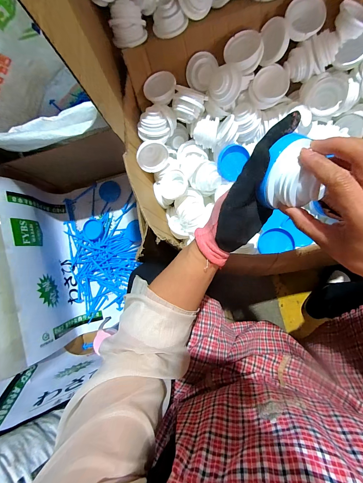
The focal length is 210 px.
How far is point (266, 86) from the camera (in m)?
0.457
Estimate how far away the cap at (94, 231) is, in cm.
81.9
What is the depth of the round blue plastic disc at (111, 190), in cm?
83.6
